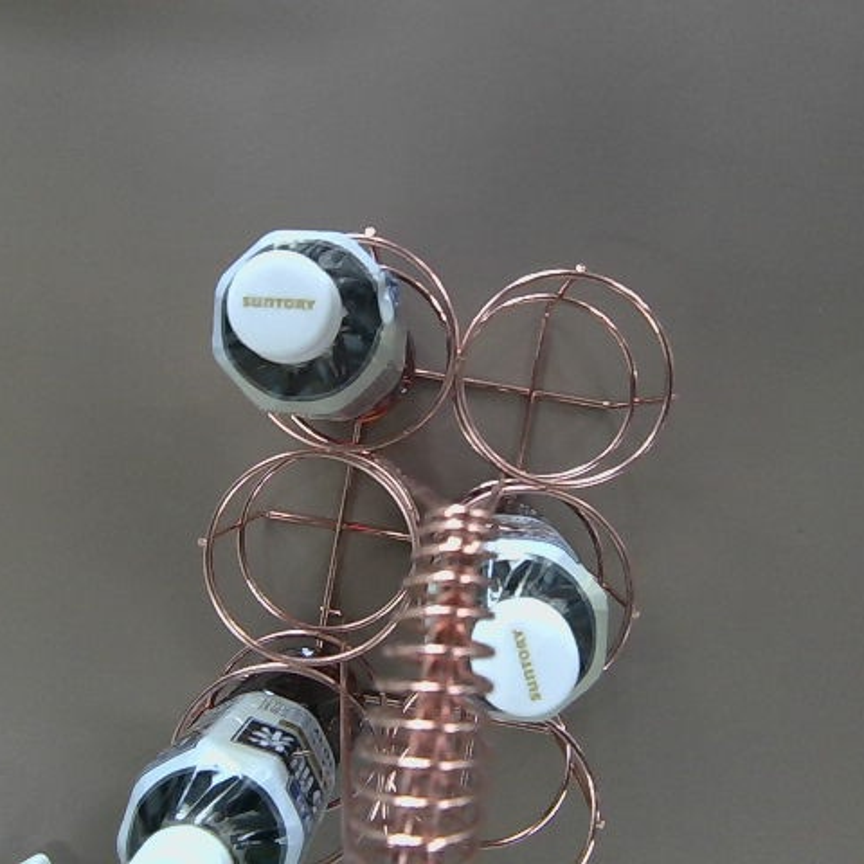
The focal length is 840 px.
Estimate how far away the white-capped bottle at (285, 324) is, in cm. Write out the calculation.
Real span: about 7.1 cm
Edge pixels: (213, 324), (402, 324)
Span in the image = 402 - 213 = 189 px
Distance from the camera = focal length * real span / span in the image = 840 * 7.1 / 189 = 31.6 cm
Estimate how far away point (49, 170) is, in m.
0.484
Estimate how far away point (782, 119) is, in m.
0.444
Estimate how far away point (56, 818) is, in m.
0.490
